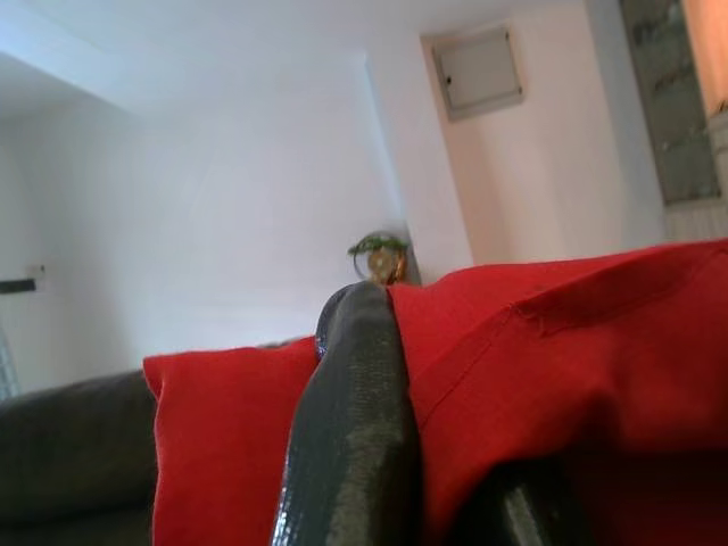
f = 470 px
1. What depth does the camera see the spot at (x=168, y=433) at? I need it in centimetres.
8 cm
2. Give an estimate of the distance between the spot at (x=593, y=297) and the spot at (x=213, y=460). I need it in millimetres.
63 mm
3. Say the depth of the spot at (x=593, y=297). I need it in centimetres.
6 cm
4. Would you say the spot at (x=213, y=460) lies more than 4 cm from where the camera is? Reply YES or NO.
YES
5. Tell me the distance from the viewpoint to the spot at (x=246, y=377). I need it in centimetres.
9 cm
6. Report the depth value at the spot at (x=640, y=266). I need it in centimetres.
6 cm
